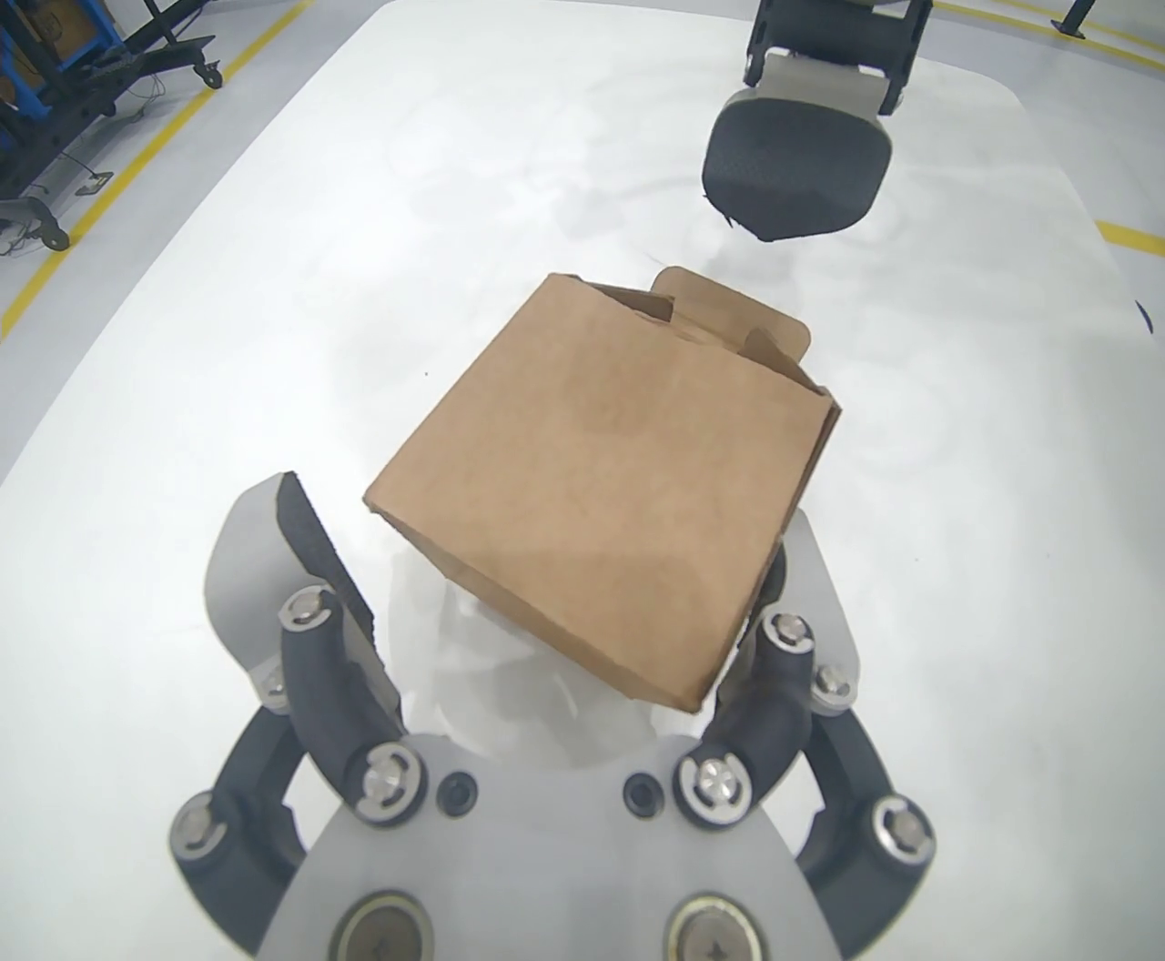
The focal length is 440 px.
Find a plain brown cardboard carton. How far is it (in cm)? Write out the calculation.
Location: (612, 475)
Edges: (478, 357), (776, 549)
Size in the image = √((776 − 478)² + (549 − 357)²) = 354 px
True size ≈ 8.2 cm
Depth = focal length × true size ÷ size in the image = 440 × 8.2 ÷ 354 = 10.2 cm
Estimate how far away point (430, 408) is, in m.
0.197
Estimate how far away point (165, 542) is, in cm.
17.3
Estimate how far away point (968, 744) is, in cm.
13.9
